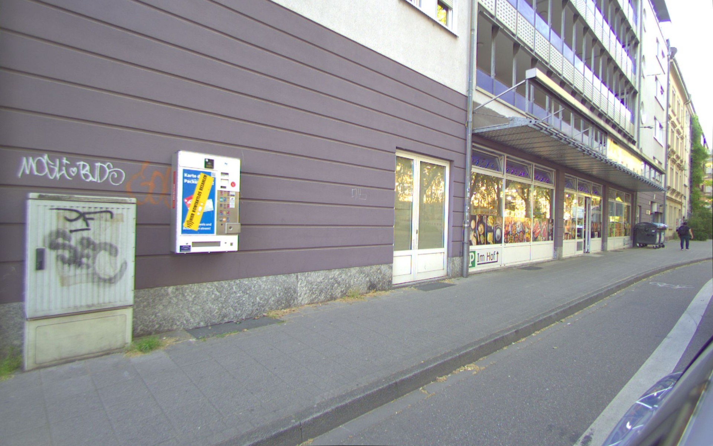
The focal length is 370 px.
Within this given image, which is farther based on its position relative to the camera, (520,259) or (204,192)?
(520,259)

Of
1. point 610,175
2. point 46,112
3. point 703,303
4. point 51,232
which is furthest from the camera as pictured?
point 610,175

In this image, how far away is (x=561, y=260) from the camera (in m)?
11.9

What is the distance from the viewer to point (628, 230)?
20.5 meters

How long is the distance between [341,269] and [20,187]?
12.5ft

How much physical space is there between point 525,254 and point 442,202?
4504mm

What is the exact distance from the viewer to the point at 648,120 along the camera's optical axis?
910 inches

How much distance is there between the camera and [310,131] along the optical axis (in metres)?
5.23

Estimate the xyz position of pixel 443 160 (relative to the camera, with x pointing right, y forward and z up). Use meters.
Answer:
(1.92, 7.76, 1.18)

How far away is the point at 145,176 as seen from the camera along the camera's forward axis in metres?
3.83

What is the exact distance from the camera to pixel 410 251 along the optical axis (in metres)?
7.08

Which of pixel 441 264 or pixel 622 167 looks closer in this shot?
pixel 441 264

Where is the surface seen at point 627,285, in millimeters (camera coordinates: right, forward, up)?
(6539, 8753, -1523)

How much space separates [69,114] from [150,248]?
4.57 feet

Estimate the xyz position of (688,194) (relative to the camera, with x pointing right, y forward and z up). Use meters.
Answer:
(36.21, 39.61, 2.47)

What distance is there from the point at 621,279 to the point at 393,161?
6.69 metres

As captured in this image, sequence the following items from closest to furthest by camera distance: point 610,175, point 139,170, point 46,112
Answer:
point 46,112
point 139,170
point 610,175

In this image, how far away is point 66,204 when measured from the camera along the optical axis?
10.2 ft

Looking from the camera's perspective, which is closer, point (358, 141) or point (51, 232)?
point (51, 232)

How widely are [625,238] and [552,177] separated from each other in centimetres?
1090

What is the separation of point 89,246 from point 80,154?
2.91 feet

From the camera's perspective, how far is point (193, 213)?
151 inches

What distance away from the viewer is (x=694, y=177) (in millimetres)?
44165
